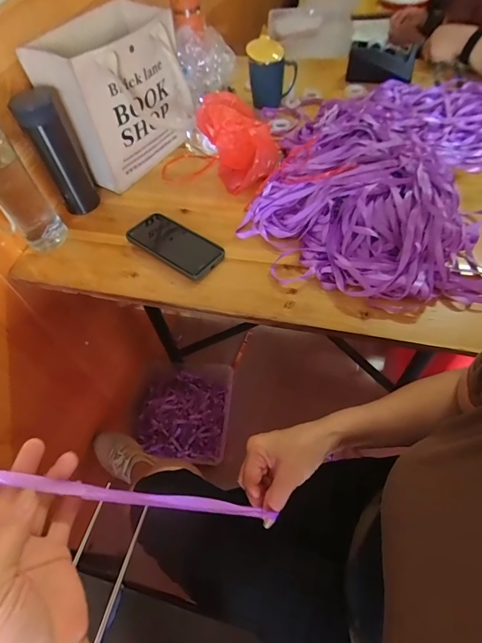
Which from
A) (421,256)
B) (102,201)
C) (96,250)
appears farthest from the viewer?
(102,201)

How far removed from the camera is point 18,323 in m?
0.667

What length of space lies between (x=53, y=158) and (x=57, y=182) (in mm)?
48

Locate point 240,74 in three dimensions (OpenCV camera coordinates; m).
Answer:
(-0.002, -0.609, 0.904)

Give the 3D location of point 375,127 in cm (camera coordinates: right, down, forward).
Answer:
(21.9, -31.6, 59.6)

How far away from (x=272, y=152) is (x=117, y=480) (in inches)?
33.55

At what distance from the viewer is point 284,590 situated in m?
0.459

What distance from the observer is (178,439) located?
1.090m

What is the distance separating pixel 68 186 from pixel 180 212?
0.201m

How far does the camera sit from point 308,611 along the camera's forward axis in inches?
17.79

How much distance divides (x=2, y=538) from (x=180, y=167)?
0.680 meters

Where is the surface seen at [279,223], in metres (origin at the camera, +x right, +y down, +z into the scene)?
(0.066, -0.166, 0.619)

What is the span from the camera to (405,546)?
30.9 cm

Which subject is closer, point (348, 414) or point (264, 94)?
point (348, 414)

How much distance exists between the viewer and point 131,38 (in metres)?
0.576

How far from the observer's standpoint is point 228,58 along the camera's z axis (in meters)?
0.890

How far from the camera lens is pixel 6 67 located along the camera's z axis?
56.7 cm

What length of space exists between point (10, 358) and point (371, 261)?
64.4cm

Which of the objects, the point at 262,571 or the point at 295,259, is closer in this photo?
the point at 262,571

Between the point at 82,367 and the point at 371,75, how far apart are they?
996 mm

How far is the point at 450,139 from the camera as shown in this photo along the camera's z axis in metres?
0.724

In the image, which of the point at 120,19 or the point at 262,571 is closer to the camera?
the point at 262,571

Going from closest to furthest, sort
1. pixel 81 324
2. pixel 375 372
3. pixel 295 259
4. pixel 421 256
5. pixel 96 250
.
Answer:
pixel 421 256, pixel 295 259, pixel 96 250, pixel 81 324, pixel 375 372
